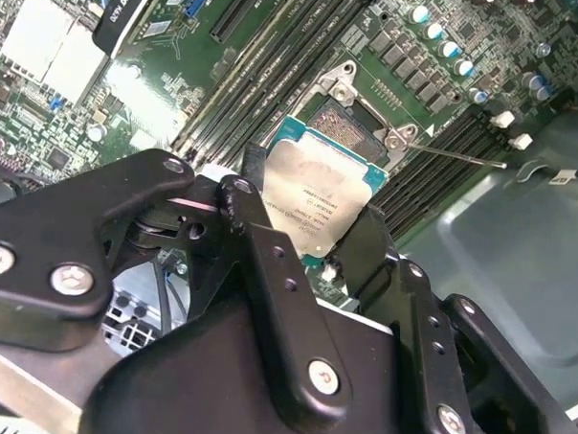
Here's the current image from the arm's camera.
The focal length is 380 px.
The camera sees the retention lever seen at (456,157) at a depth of 0.250 m.
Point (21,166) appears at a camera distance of 0.243 m.
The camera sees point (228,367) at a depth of 0.063 m.
